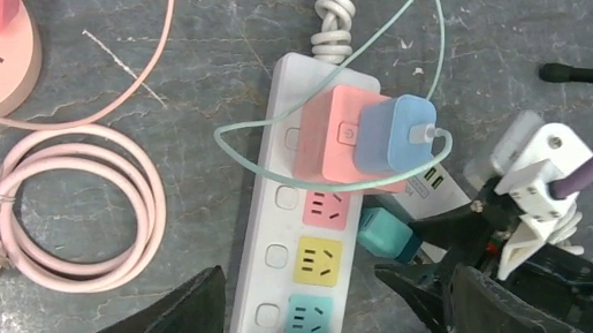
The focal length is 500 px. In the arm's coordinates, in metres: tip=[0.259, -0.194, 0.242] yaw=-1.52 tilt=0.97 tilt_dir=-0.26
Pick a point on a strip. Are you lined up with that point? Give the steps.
Strip: pixel (253, 286)
Where the gripper would land if lowered straight down: (212, 250)
Error right in the image ≈ 0.023 m
Error up in the image ≈ -0.024 m
Image right, in the arm's axes = (cos(yaw), sin(yaw)) = (cos(-1.52), sin(-1.52)) = (0.051, -0.999)
Image up, in the arm's axes = (-sin(yaw), cos(yaw)) = (0.999, 0.051)
Move = error right · image right + error up · image up = 0.023 · (0.051, -0.999) + (-0.024) · (0.999, 0.051) = (-0.023, -0.024) m
Target = tip + move = (0.259, -0.194) + (-0.023, -0.024) = (0.236, -0.218) m
Distance to move = √((-0.023)² + (-0.024)²) = 0.033 m
Lined up (within 0.02 m)? 0.033 ≥ 0.02, so no
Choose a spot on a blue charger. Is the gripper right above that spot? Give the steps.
Blue charger: pixel (397, 135)
Where the gripper would land if lowered straight down: (212, 250)
Error right in the image ≈ 0.075 m
Error up in the image ≈ 0.065 m
Image right, in the arm's axes = (cos(yaw), sin(yaw)) = (cos(-1.52), sin(-1.52)) = (0.051, -0.999)
Image up, in the arm's axes = (-sin(yaw), cos(yaw)) = (0.999, 0.051)
Move = error right · image right + error up · image up = 0.075 · (0.051, -0.999) + 0.065 · (0.999, 0.051) = (0.069, -0.072) m
Target = tip + move = (0.259, -0.194) + (0.069, -0.072) = (0.328, -0.266) m
Distance to move = √(0.069² + (-0.072)²) = 0.100 m
Lined up (within 0.02 m)? 0.100 ≥ 0.02, so no
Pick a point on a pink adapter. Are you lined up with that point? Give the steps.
Pink adapter: pixel (328, 135)
Where the gripper would land if lowered straight down: (212, 250)
Error right in the image ≈ 0.054 m
Error up in the image ≈ 0.071 m
Image right, in the arm's axes = (cos(yaw), sin(yaw)) = (cos(-1.52), sin(-1.52)) = (0.051, -0.999)
Image up, in the arm's axes = (-sin(yaw), cos(yaw)) = (0.999, 0.051)
Move = error right · image right + error up · image up = 0.054 · (0.051, -0.999) + 0.071 · (0.999, 0.051) = (0.074, -0.050) m
Target = tip + move = (0.259, -0.194) + (0.074, -0.050) = (0.333, -0.244) m
Distance to move = √(0.074² + (-0.050)²) = 0.089 m
Lined up (within 0.02 m)? 0.089 ≥ 0.02, so no
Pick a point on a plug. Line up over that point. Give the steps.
Plug: pixel (388, 235)
Where the gripper would land if lowered straight down: (212, 250)
Error right in the image ≈ 0.123 m
Error up in the image ≈ 0.010 m
Image right, in the arm's axes = (cos(yaw), sin(yaw)) = (cos(-1.52), sin(-1.52)) = (0.051, -0.999)
Image up, in the arm's axes = (-sin(yaw), cos(yaw)) = (0.999, 0.051)
Move = error right · image right + error up · image up = 0.123 · (0.051, -0.999) + 0.010 · (0.999, 0.051) = (0.016, -0.122) m
Target = tip + move = (0.259, -0.194) + (0.016, -0.122) = (0.275, -0.316) m
Distance to move = √(0.016² + (-0.122)²) = 0.123 m
Lined up before the move (within 0.02 m)? 0.123 ≥ 0.02, so no
